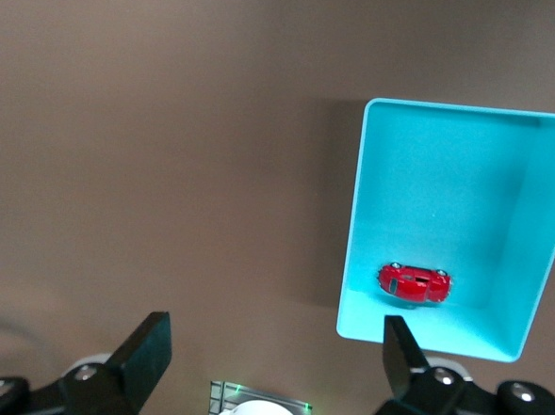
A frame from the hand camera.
1. How much should the end effector move right or left, up or down, and forward or back to get to the box near <465, 191> (mm)?
232 mm to the right; 21 mm up; 327 mm forward.
2. In the approach direction, what's the distance between the fingertips and the toy near <411, 283> (mm)?
Approximately 324 mm.
3. Which way should I jog the tool to line it up with the toy near <411, 283>, left or right?
Right.
